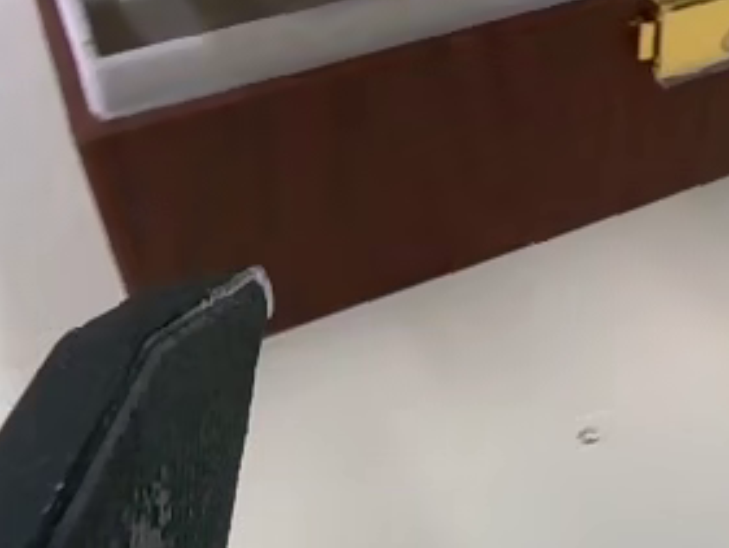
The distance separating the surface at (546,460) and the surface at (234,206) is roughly 6.3cm.
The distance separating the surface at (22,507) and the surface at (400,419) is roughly 11.0cm.
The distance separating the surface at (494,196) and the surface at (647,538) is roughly 6.7cm.
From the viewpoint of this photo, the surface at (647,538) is 14.7cm away.
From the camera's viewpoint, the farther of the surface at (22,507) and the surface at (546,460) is the surface at (546,460).
